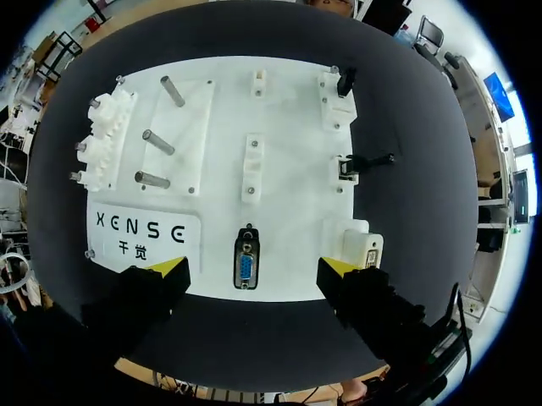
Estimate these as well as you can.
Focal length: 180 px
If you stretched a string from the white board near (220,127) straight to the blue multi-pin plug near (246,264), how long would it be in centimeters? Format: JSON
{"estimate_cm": 11.9}
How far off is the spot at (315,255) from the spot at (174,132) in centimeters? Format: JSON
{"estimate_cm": 16.9}
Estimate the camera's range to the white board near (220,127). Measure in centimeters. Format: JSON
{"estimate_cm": 15.1}
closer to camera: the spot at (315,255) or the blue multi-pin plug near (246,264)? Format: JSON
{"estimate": "blue multi-pin plug near (246,264)"}
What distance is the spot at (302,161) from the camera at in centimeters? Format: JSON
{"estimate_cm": 15.2}
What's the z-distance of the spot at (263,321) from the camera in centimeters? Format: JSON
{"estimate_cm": 14.9}
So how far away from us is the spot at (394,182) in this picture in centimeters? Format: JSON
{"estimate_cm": 16.4}
